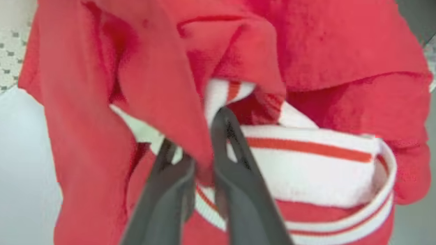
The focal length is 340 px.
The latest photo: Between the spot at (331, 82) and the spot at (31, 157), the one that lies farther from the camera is the spot at (31, 157).
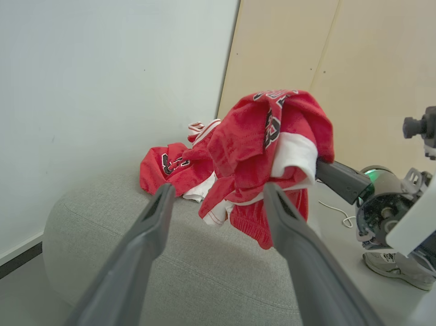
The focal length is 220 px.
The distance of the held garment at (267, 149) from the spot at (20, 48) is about 24 in.
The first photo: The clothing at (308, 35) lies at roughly 7 in from the camera.
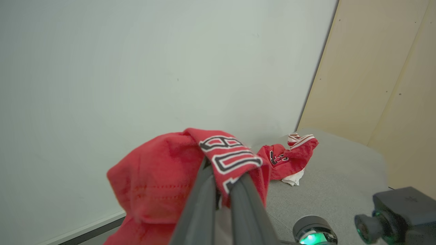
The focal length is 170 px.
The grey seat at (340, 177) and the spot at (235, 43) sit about 27 in from each other.
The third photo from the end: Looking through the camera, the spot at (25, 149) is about 11 in away.
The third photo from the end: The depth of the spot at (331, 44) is 7 in.
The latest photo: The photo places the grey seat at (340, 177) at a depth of 23 in.
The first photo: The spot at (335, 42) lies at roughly 7 in from the camera.
